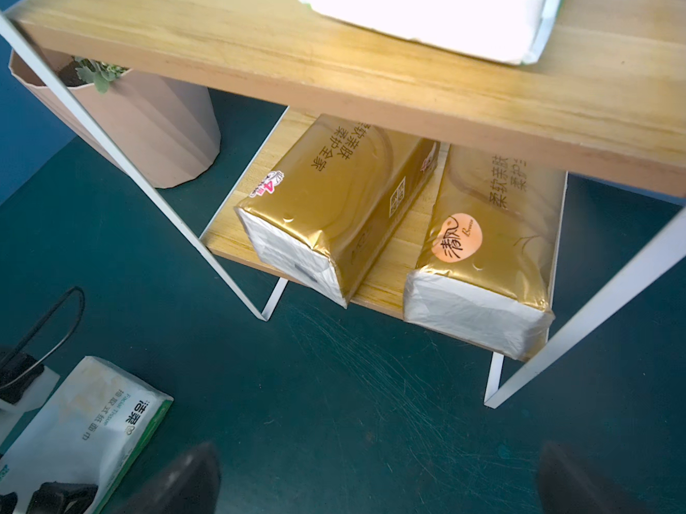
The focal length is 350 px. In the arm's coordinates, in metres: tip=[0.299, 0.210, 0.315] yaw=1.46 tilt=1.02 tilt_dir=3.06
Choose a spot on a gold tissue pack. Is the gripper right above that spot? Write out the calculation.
Gold tissue pack: at (478, 295)
Where the gripper would land: (384, 498)
Gap right in the picture: about 0.056 m
Gap up in the picture: about 0.089 m
Picture right, in the arm's axes = (cos(yaw), sin(yaw)) = (cos(1.46), sin(1.46)) = (0.111, 0.994)
Picture up, in the arm's axes = (-sin(yaw), cos(yaw)) = (-0.994, 0.111)
Move = gap right * picture right + gap up * picture up = 0.056 * (0.111, 0.994) + 0.089 * (-0.994, 0.111) = (-0.082, 0.066) m
Target = tip + move = (0.299, 0.210) + (-0.082, 0.066) = (0.217, 0.276) m
Length of the move = sqrt((-0.082)^2 + 0.066^2) = 0.105 m
Lined up (within 0.02 m)? 0.105 >= 0.02, so no
